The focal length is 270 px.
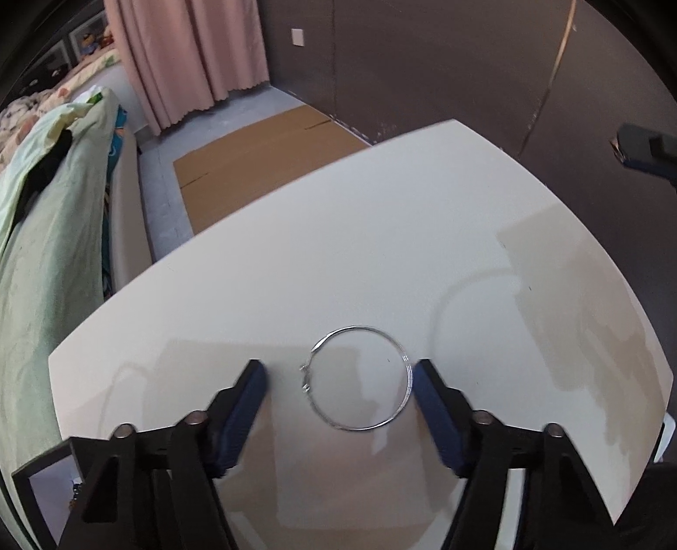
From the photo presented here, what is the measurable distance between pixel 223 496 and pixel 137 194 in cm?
90.1

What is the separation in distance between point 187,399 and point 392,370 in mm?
102

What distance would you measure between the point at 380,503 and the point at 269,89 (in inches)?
66.98

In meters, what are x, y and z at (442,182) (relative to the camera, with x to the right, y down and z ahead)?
(0.074, -0.067, 0.175)

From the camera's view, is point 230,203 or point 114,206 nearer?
point 114,206

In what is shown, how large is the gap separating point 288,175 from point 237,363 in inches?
31.55

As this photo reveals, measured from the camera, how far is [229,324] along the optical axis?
0.13m

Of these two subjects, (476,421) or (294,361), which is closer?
(476,421)

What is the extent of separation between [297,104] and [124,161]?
2.694 ft

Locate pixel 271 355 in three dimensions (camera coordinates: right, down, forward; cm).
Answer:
(-3.2, 3.8, 12.1)

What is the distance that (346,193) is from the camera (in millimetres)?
169

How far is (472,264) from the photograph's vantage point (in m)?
0.14

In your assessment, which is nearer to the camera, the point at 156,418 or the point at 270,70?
the point at 156,418

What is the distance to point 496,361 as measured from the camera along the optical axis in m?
0.12

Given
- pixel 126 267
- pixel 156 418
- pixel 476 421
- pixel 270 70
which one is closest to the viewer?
pixel 476 421

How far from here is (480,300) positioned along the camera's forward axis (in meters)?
0.13

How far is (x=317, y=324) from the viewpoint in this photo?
12.8 cm

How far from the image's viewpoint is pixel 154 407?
10.4cm

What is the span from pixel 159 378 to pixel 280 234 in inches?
4.24

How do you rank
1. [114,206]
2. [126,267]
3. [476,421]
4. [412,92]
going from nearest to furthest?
1. [476,421]
2. [126,267]
3. [114,206]
4. [412,92]

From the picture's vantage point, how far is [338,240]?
0.15 metres

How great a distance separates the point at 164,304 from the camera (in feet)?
0.44

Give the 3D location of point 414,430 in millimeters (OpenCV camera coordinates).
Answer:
(34, 69, 102)
